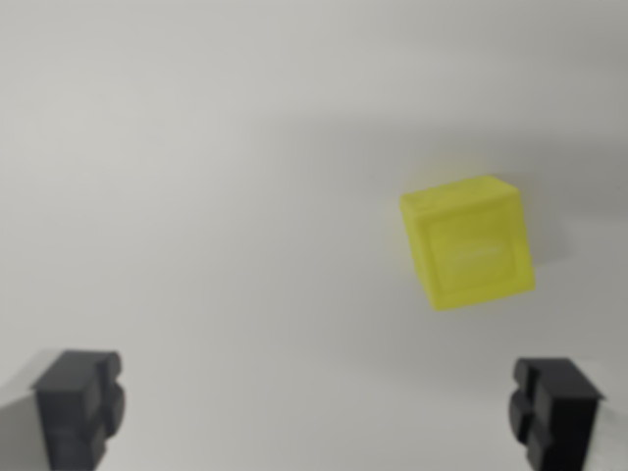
How far are pixel (x=409, y=102) and pixel (x=296, y=186) from each other? Measure in cm. Answer in a sentence. Answer: The distance from pixel (x=409, y=102) to pixel (x=296, y=186) is 8.2 centimetres.
Can you tell how far pixel (x=74, y=325) is from the camera? Measure in cm. Answer in a sentence. Answer: Pixel (x=74, y=325) lies at roughly 32.9 centimetres from the camera.
How far is pixel (x=59, y=222) located from pixel (x=32, y=15)? Measure in cm. Answer in a sentence. Answer: The Euclidean distance from pixel (x=59, y=222) to pixel (x=32, y=15) measures 12.0 centimetres.
I'm wondering how far pixel (x=92, y=145) is from pixel (x=74, y=325). Measure in cm. Answer in a sentence. Answer: The real-world distance between pixel (x=74, y=325) and pixel (x=92, y=145) is approximately 11.9 centimetres.
Compute the depth of pixel (x=59, y=222) in camera coordinates. Measure in cm. Answer in a sentence. Answer: Pixel (x=59, y=222) has a depth from the camera of 31.1 centimetres.
Please tell me the depth of pixel (x=503, y=342) as seen from the camera. Measure in cm. Answer in a sentence. Answer: The camera sees pixel (x=503, y=342) at a depth of 32.5 centimetres.
So how far away from us is pixel (x=92, y=145) in this picture? Measure in cm. Answer in a sentence. Answer: The camera is separated from pixel (x=92, y=145) by 29.9 centimetres.
Depth to pixel (x=296, y=186), please. Measure in cm. Answer in a sentence. Answer: Looking through the camera, pixel (x=296, y=186) is about 30.2 centimetres away.
